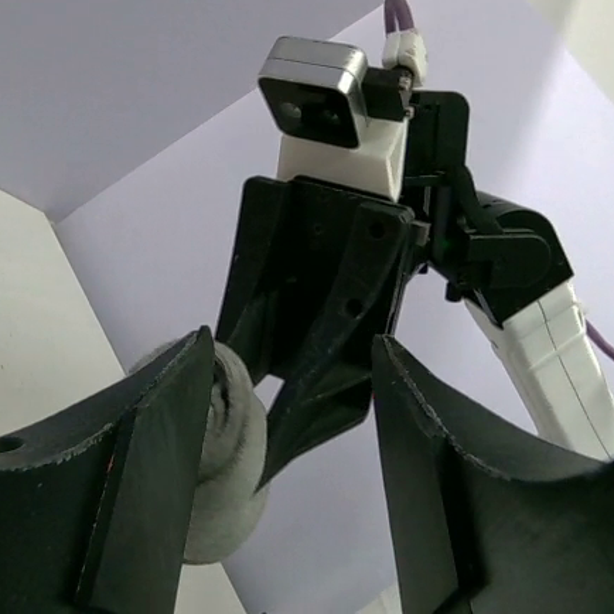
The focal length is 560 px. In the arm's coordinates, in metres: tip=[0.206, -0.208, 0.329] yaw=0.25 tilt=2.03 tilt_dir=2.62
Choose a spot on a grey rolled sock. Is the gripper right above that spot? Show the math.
Grey rolled sock: at (225, 447)
Going straight down, the gripper lands: left of the image
Gap right in the image: about 0.016 m
Gap up in the image: about 0.013 m
Image right, in the arm's axes = (cos(yaw), sin(yaw)) = (cos(0.25), sin(0.25)) = (0.969, 0.247)
Image up, in the arm's axes = (-sin(yaw), cos(yaw)) = (-0.247, 0.969)
Move = gap right * image right + gap up * image up = 0.016 * (0.969, 0.247) + 0.013 * (-0.247, 0.969) = (0.012, 0.017) m
Target = tip + move = (0.206, -0.208) + (0.012, 0.017) = (0.218, -0.191) m
Distance to move = sqrt(0.012^2 + 0.017^2) = 0.021 m
Lined up (within 0.02 m)? 0.021 >= 0.02, so no
